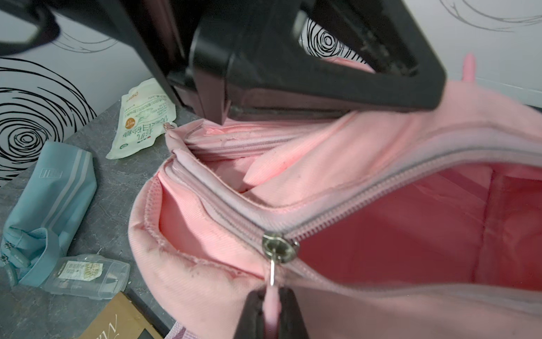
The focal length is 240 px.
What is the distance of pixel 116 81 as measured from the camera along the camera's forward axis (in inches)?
24.89

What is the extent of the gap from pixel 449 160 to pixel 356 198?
0.034m

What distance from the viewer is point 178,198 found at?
0.116m

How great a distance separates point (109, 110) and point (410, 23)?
2.197 feet

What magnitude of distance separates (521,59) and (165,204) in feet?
1.738

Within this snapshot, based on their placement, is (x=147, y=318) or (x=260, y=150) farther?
(x=147, y=318)

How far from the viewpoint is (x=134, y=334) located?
0.270 metres

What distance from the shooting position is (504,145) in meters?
0.084

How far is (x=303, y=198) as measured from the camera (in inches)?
3.48

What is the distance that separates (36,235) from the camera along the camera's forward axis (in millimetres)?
329

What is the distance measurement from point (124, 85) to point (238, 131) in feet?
2.235

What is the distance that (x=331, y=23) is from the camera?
0.096 metres

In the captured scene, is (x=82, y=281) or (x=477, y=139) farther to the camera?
(x=82, y=281)

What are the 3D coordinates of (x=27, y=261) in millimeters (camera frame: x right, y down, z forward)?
(-322, 113, 306)

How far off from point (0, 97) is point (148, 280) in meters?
0.653

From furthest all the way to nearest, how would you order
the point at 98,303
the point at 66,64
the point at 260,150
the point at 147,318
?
1. the point at 66,64
2. the point at 98,303
3. the point at 147,318
4. the point at 260,150

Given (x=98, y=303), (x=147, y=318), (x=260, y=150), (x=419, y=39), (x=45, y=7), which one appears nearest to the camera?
(x=45, y=7)

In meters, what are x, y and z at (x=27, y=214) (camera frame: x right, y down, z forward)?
(-0.344, 0.059, 0.326)

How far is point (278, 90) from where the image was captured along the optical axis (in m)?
0.061

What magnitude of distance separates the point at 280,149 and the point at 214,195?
0.114 ft

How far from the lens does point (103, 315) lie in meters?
0.287

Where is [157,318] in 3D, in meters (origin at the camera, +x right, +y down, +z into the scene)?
(-0.140, 0.171, 0.288)

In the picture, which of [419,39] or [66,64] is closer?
[419,39]
